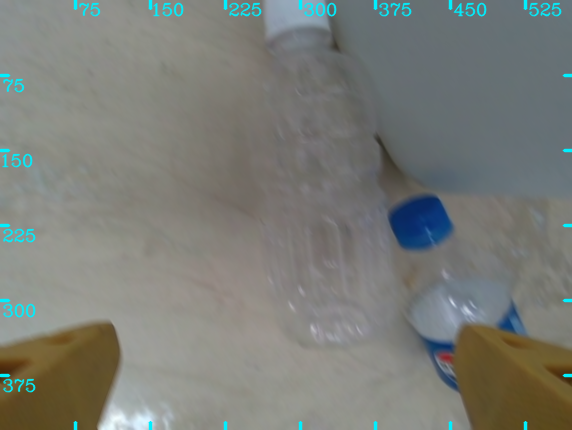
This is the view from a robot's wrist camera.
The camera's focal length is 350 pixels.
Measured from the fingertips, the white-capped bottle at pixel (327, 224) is 7 centimeters away.
